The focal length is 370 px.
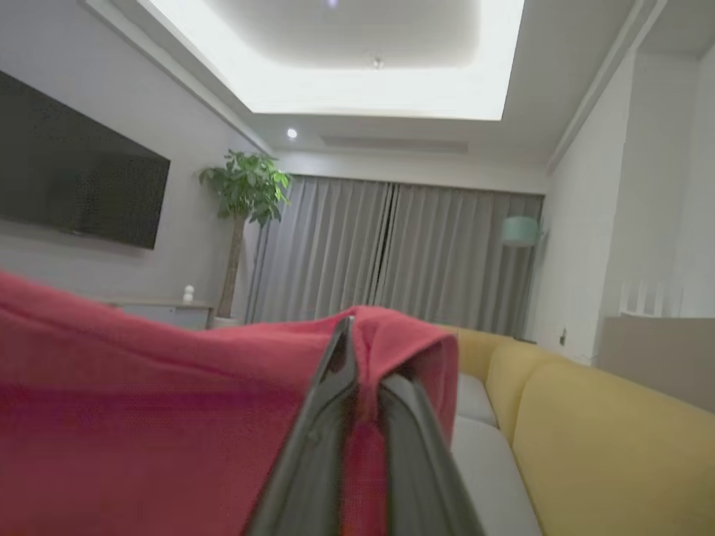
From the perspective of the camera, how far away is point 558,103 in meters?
2.634

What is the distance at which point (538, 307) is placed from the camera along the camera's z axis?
9.879 ft

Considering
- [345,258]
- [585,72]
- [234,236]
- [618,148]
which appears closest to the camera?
[618,148]

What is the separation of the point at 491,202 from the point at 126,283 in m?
3.315

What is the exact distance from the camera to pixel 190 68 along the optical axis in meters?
3.047

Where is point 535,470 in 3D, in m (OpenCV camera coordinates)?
(0.516, 0.584, 0.998)

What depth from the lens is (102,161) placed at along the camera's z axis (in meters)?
2.446

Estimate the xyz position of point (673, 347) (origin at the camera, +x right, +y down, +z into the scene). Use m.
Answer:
(0.932, 0.232, 1.028)

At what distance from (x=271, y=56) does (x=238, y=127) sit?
37.22 inches

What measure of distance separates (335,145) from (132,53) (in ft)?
6.561

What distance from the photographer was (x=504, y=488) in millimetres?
905

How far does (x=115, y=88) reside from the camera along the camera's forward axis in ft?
8.327

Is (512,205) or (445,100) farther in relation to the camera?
(512,205)

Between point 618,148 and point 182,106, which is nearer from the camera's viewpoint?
point 618,148

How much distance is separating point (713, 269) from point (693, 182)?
0.471 metres

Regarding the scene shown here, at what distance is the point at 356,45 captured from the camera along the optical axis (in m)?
2.704

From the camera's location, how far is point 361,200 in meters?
4.103

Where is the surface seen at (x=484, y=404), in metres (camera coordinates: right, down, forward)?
(0.658, 0.709, 1.838)

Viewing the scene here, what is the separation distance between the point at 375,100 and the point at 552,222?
1.832m

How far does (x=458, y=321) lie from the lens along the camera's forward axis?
3570mm

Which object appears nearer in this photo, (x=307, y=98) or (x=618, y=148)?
(x=618, y=148)

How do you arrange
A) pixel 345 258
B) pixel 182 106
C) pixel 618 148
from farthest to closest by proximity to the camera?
pixel 345 258, pixel 182 106, pixel 618 148

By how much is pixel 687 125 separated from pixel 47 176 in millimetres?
3334
